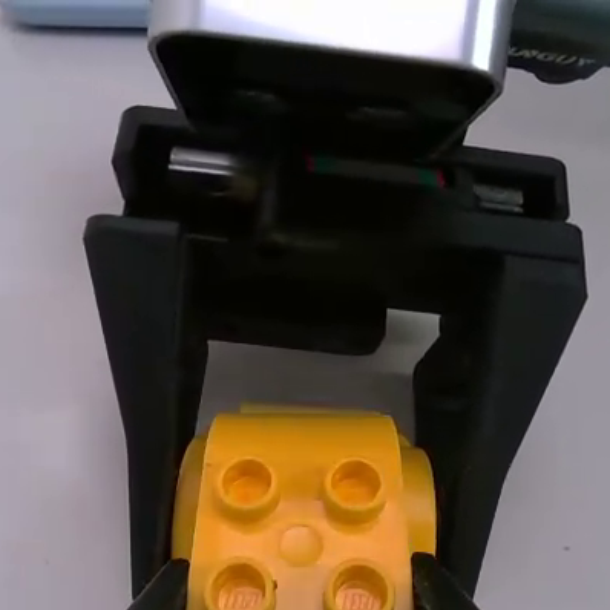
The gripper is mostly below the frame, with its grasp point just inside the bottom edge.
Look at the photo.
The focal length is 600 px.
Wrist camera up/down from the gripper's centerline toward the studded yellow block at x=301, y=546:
up
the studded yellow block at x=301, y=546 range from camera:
8.6 cm
